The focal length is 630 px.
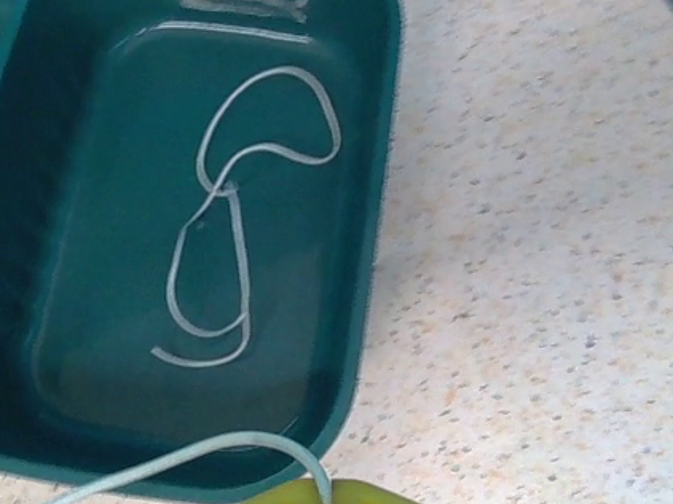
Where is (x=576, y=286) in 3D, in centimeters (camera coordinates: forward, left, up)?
(29.5, -11.3, -1.6)

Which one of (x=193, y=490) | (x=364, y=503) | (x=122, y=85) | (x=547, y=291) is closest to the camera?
(x=364, y=503)

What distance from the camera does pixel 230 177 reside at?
308 millimetres

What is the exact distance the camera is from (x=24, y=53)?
26.7cm

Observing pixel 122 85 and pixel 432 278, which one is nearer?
pixel 432 278

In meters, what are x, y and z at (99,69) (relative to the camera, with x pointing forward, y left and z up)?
(0.321, 0.122, 0.094)

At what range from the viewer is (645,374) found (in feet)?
0.923

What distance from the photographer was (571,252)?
0.300 metres

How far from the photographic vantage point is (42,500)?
264 mm

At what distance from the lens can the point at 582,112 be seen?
32.5 cm

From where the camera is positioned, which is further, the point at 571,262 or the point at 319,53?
the point at 319,53

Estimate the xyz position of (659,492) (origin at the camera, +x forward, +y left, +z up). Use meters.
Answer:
(0.264, -0.139, -0.103)

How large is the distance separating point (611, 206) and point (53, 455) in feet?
0.890

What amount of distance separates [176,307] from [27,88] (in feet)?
0.378

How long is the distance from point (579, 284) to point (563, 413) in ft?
0.201

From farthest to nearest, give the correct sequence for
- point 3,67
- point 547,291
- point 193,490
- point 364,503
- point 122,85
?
point 122,85 → point 547,291 → point 3,67 → point 193,490 → point 364,503

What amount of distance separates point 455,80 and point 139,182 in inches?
6.69

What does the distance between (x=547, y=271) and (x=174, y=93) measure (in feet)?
0.675

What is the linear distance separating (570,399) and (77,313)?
228 mm

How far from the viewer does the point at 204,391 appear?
0.275m

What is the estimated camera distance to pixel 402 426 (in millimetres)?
274

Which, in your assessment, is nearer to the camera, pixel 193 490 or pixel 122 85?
pixel 193 490

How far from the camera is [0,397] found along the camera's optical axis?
0.254m
